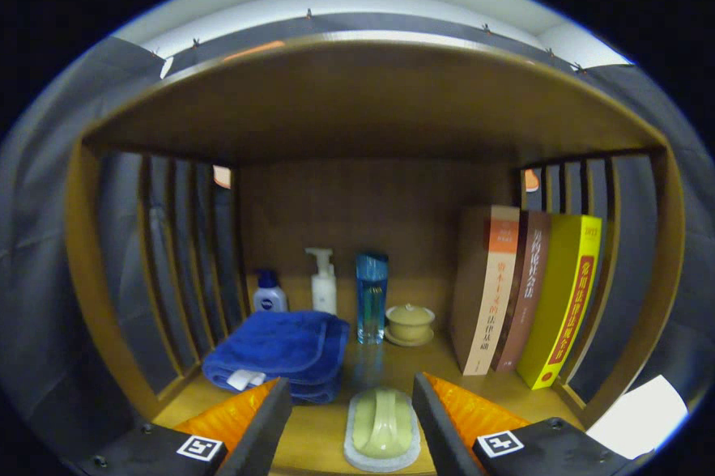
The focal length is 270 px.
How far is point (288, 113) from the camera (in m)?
0.229
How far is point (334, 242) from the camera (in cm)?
48.6
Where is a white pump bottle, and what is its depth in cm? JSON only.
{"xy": [323, 282], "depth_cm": 46.7}
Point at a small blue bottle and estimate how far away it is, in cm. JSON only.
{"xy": [269, 293], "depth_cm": 47.5}
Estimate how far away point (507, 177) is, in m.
0.417
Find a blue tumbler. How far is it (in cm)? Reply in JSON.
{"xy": [372, 298], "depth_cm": 44.3}
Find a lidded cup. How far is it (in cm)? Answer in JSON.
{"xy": [410, 324], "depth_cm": 42.4}
